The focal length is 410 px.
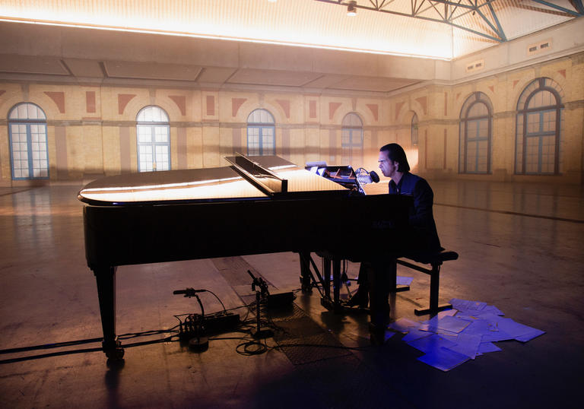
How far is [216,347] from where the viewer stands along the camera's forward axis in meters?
2.51

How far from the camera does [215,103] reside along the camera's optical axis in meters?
17.6

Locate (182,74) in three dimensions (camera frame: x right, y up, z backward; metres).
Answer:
(-4.16, 4.94, -15.65)

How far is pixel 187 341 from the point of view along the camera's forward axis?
8.46ft

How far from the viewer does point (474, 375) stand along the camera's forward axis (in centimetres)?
211

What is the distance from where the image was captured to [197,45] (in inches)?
543

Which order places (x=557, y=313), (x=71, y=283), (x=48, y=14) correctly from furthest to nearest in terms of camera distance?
(x=48, y=14) → (x=71, y=283) → (x=557, y=313)

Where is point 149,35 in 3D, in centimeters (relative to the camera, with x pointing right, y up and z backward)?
(-458, 544, -1320)

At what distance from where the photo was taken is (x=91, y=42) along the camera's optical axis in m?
12.8

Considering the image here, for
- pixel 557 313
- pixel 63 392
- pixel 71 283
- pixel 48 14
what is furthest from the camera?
pixel 48 14

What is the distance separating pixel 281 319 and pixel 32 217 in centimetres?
712

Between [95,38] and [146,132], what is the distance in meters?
4.81

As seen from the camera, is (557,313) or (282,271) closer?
(557,313)

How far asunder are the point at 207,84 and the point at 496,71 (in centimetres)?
1142

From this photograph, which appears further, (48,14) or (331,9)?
(331,9)

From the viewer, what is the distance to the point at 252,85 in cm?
1800

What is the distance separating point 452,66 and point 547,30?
4303 mm

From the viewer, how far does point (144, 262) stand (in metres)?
2.07

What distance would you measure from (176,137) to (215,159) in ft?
6.14

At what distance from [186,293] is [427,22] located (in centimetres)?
1755

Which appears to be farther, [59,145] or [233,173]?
[59,145]

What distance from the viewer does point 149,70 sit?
48.8ft

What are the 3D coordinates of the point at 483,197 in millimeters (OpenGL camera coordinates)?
(4915, 186, -10547)
